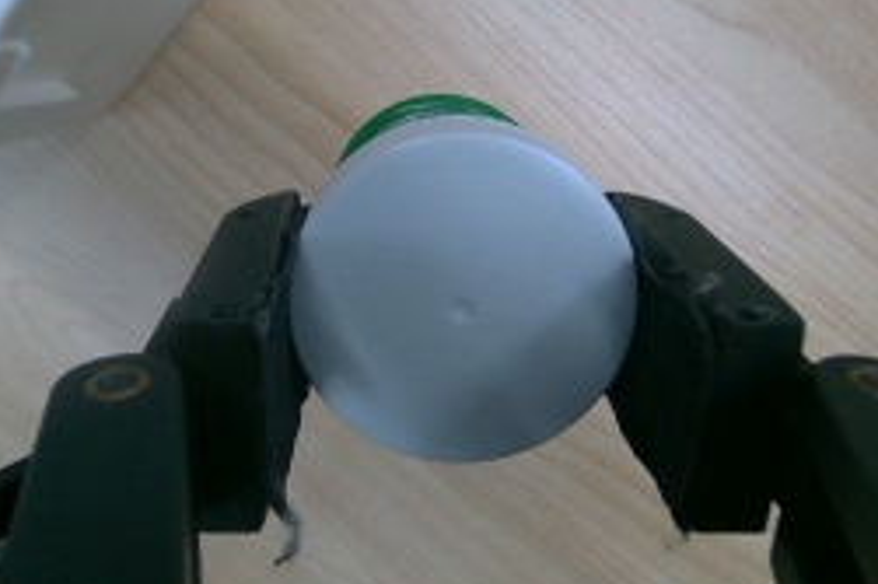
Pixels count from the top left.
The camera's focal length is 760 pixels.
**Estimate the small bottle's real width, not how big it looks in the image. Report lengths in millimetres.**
40

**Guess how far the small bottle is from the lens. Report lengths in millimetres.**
86

